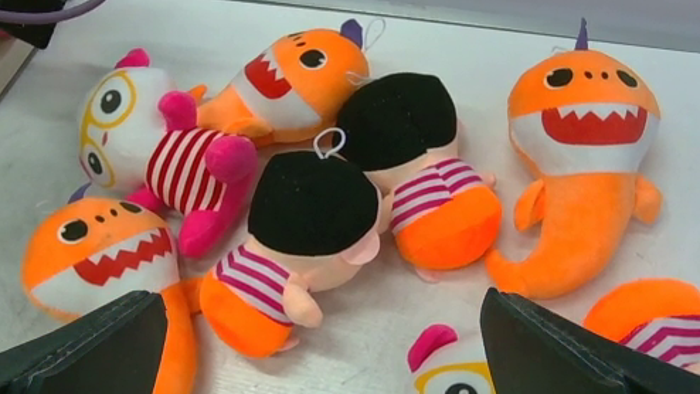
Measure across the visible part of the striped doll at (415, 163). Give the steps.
Actual size: about 17.3 cm
Edge pixels: (372, 81), (469, 262)
Size in pixels = sqrt((469 - 372)^2 + (262 - 81)^2) = 205 px
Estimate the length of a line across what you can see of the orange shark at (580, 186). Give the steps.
Actual size: about 19.7 cm
Edge pixels: (565, 294), (599, 52)
Size in pixels = sqrt((599 - 565)^2 + (294 - 52)^2) = 244 px
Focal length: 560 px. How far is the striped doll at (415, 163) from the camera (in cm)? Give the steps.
Depth = focal length * actual size / size in pixels = 560 * 17.3 / 205 = 47.3 cm
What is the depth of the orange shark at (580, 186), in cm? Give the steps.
Depth = focal length * actual size / size in pixels = 560 * 19.7 / 244 = 45.2 cm
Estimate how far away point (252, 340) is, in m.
0.418
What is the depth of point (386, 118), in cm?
45.5
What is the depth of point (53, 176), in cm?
58.8
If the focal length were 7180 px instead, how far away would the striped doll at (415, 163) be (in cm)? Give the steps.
Depth = focal length * actual size / size in pixels = 7180 * 17.3 / 205 = 605.9 cm
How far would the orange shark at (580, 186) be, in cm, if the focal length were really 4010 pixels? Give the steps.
Depth = focal length * actual size / size in pixels = 4010 * 19.7 / 244 = 323.8 cm
